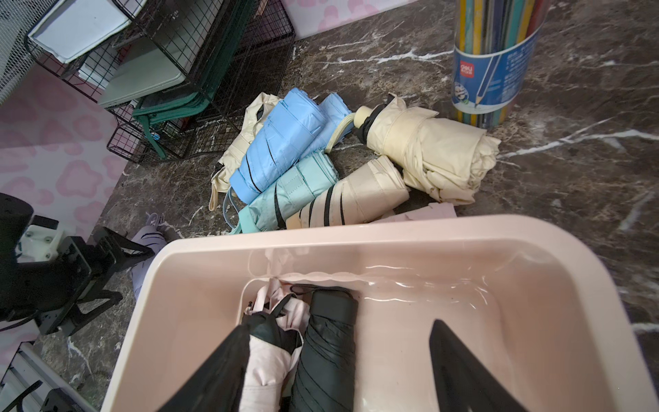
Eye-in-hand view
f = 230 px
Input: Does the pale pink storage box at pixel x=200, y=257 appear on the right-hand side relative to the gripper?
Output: No
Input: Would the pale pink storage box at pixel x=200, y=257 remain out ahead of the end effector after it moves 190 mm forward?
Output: No
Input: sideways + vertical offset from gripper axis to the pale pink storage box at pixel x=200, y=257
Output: 116 mm to the left; 39 mm down
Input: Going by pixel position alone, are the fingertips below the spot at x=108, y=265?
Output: Yes
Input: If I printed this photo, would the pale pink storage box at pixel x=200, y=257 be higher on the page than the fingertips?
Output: Yes
